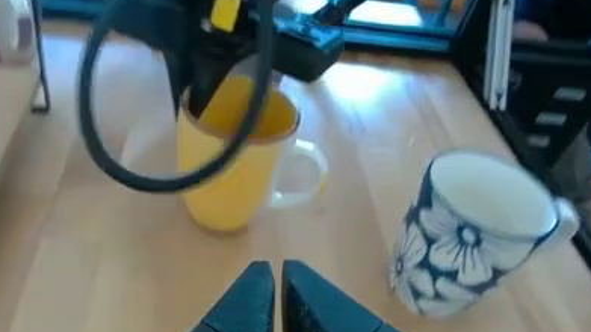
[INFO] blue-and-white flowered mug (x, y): (466, 234)
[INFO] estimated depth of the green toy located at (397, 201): Not visible
